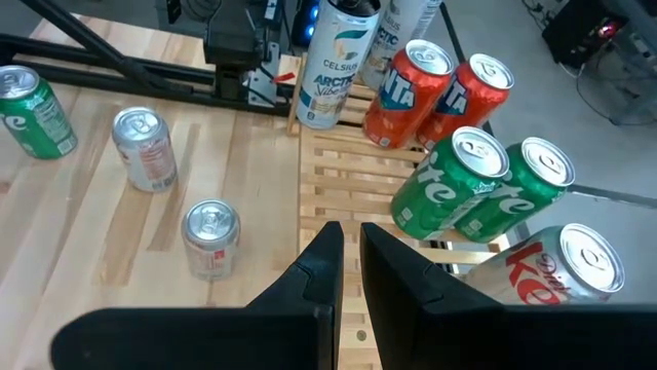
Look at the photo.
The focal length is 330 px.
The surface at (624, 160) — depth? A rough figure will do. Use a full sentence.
The image puts the surface at (624, 160) at a depth of 235 cm.
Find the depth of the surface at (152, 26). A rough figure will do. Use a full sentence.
The distance from the camera to the surface at (152, 26) is 186 cm.
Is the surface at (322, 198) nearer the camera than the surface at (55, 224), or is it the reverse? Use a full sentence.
Between the surface at (322, 198) and the surface at (55, 224), the one more in the foreground is the surface at (322, 198).
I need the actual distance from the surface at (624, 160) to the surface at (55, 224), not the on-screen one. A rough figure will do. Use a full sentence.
A string stretched from the surface at (624, 160) to the surface at (55, 224) would measure 315 cm.
